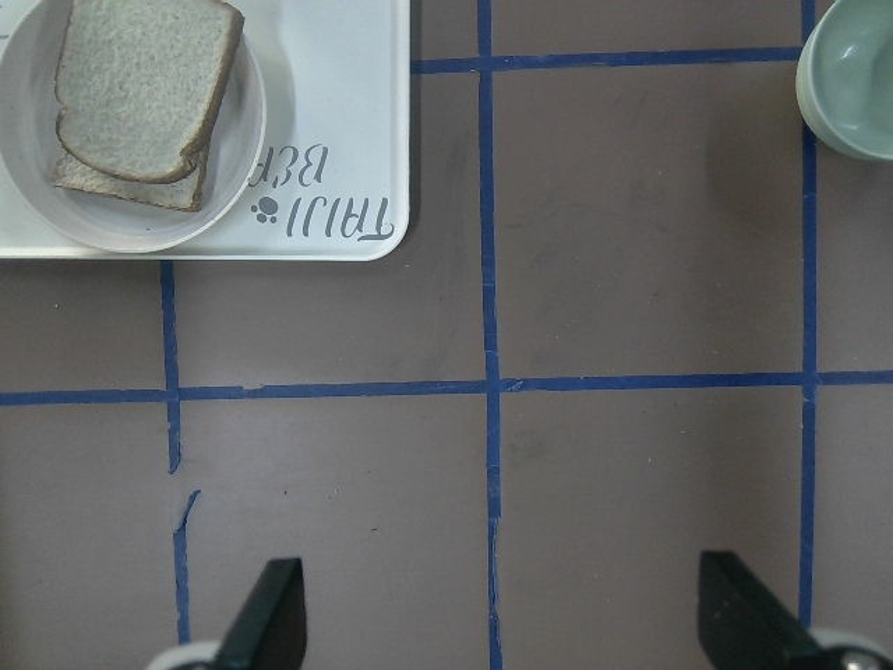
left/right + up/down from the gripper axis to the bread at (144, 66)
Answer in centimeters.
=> Left by 22.0 cm / up by 20.8 cm
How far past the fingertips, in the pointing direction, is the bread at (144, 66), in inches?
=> 11.9 in
